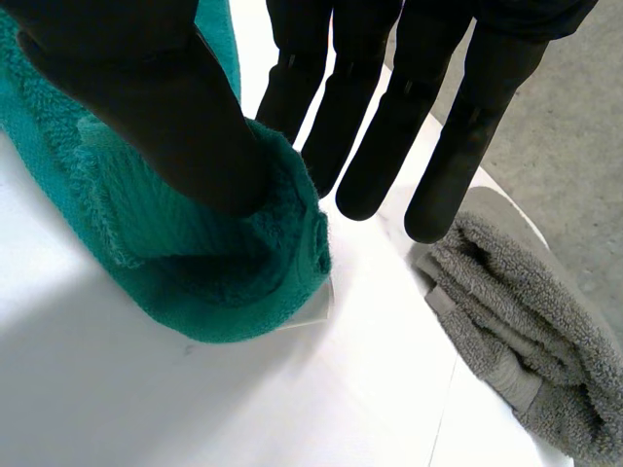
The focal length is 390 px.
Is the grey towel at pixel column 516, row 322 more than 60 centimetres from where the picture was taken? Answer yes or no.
no
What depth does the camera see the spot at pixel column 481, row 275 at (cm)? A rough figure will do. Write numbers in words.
twenty-seven centimetres
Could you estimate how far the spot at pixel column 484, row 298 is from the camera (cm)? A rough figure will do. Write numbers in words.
twenty-seven centimetres
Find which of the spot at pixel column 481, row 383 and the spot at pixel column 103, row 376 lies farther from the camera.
the spot at pixel column 481, row 383
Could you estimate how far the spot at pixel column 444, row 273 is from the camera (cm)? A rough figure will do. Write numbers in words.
twenty-eight centimetres
